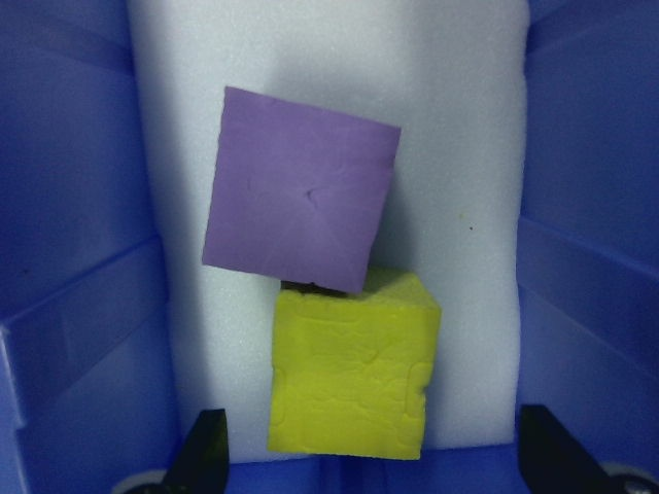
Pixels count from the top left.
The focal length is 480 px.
<question>Along the viewing direction, how far away is the purple block at (304, 201)?</question>
<answer>Around 16.0 centimeters</answer>
<question>Along the viewing direction, how far away is the yellow block at (350, 376)?</question>
<answer>Around 17.4 centimeters</answer>
<question>Along the viewing direction, how far away is pixel (405, 353)?</question>
<answer>Around 17.2 centimeters</answer>
<question>Along the viewing direction, how far away is pixel (303, 213)?</question>
<answer>Around 16.1 centimeters</answer>
<question>Along the viewing direction, how far away is pixel (267, 125)?</question>
<answer>Around 15.5 centimeters</answer>
<question>Along the viewing direction, how far away is pixel (212, 353)?</question>
<answer>Around 23.6 centimeters</answer>
